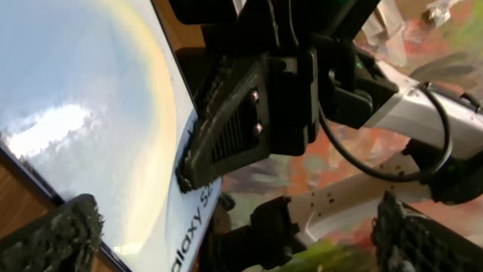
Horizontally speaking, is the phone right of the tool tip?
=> No.
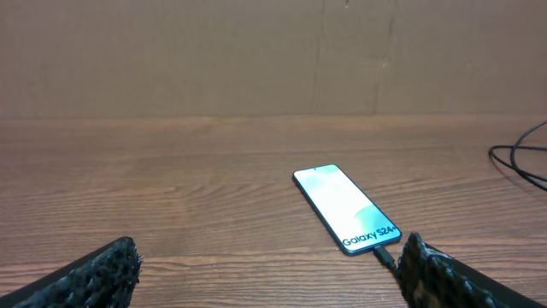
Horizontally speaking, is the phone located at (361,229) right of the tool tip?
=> Yes.
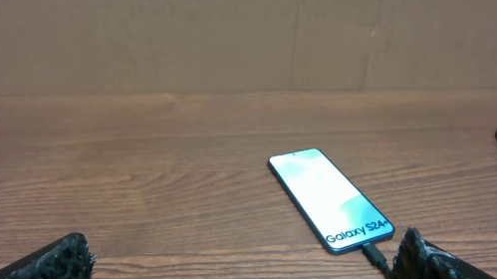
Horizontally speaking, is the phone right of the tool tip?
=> Yes.
